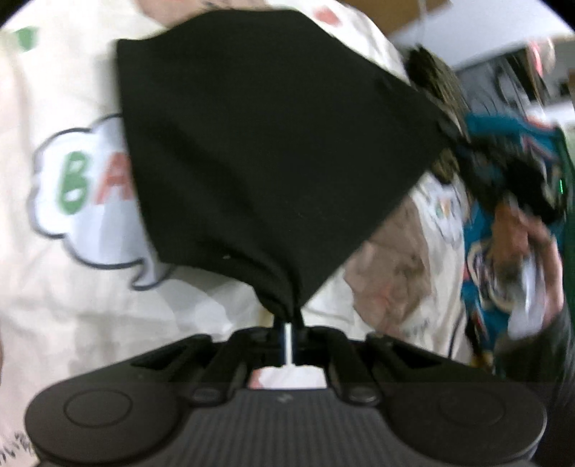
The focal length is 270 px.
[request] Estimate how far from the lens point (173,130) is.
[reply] Approximately 15.7 cm
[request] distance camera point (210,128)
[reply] Approximately 17.3 cm
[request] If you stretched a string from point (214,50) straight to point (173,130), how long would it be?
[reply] Approximately 9.3 cm
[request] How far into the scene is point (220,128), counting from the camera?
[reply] Approximately 18.0 cm
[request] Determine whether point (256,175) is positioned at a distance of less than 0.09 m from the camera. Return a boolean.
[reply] False
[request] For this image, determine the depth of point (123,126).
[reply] Approximately 15.0 cm
